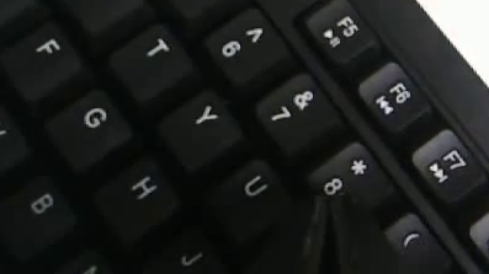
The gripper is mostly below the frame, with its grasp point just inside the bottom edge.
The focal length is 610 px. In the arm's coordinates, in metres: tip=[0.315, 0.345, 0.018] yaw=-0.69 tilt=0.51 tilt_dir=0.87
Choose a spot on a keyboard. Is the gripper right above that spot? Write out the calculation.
Keyboard: pixel (174, 49)
Where the gripper would land: (326, 267)
Gap right in the image ≈ -0.035 m
Gap up in the image ≈ 0.047 m
Image right, in the arm's axes = (cos(yaw), sin(yaw)) = (cos(-0.69), sin(-0.69)) = (0.771, -0.637)
Image up, in the arm's axes = (-sin(yaw), cos(yaw)) = (0.637, 0.771)
Move = gap right × image right + gap up × image up = -0.035 × (0.771, -0.637) + 0.047 × (0.637, 0.771) = (0.003, 0.059) m
New position = tip + move = (0.315, 0.345) + (0.003, 0.059) = (0.318, 0.404) m
Length of the move = √(0.003² + 0.059²) = 0.059 m
Lined up (within 0.02 m)? 0.059 ≥ 0.02, so no
